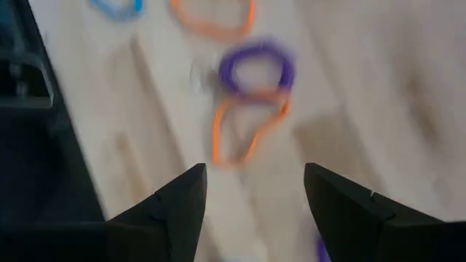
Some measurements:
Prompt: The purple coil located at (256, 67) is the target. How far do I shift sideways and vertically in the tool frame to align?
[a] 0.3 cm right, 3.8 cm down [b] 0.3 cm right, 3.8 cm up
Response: [b]

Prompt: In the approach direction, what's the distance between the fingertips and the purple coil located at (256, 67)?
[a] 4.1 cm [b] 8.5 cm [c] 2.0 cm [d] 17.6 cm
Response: [b]

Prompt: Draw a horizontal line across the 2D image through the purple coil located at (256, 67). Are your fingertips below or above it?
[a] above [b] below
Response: [b]

